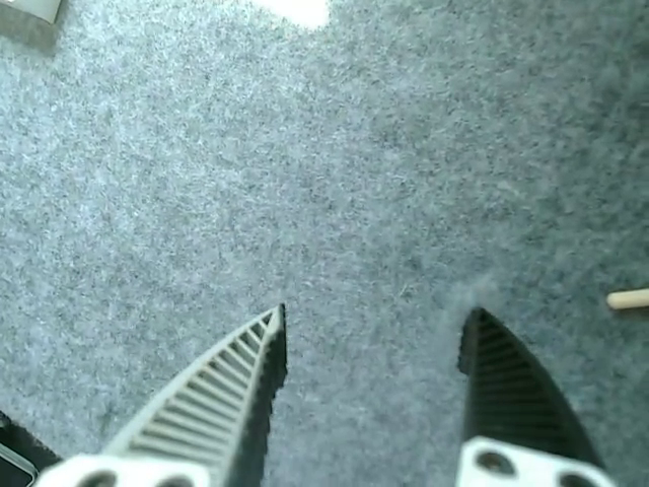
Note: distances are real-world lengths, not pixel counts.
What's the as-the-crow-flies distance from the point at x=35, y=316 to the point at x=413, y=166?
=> Roughly 7.4 inches
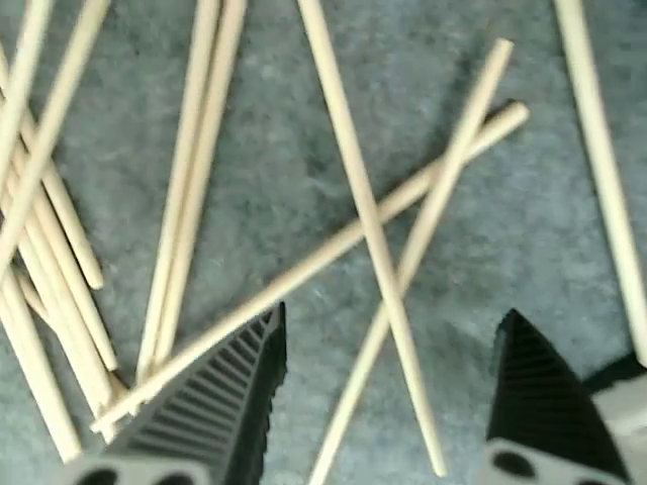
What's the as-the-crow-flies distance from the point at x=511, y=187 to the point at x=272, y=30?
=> Roughly 3.5 inches
